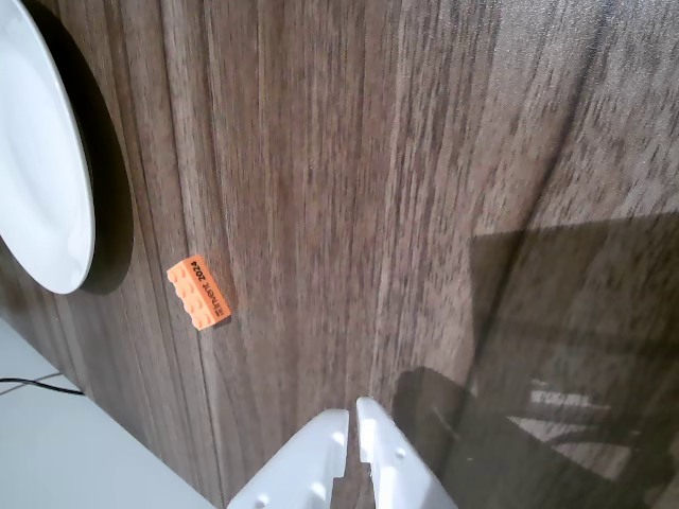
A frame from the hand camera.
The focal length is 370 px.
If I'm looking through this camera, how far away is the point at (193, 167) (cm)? The distance between the lens and the point at (193, 167) is 16.8 centimetres.
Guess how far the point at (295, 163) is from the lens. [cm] The point at (295, 163) lies at roughly 13.3 centimetres from the camera.
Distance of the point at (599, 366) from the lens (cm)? In camera coordinates, the point at (599, 366) has a depth of 9.6 centimetres.
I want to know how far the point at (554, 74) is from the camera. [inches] The point at (554, 74) lies at roughly 3.3 inches from the camera.
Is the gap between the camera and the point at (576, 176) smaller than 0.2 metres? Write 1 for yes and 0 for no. 1
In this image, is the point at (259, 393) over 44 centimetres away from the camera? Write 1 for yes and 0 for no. 0
